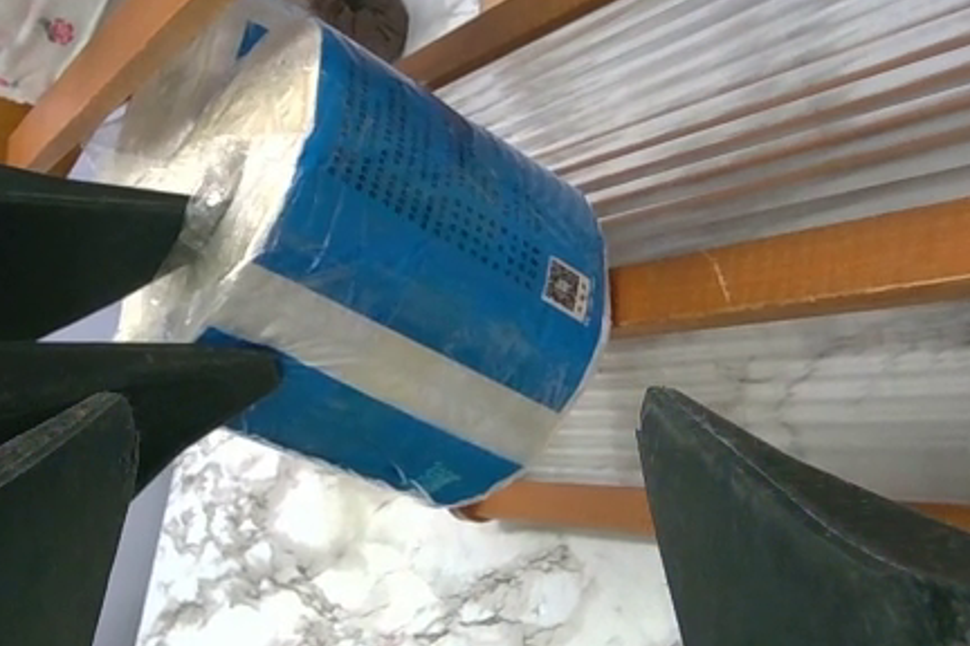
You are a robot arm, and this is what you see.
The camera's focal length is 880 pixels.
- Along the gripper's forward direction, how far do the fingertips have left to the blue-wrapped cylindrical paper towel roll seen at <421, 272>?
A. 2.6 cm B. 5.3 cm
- B.
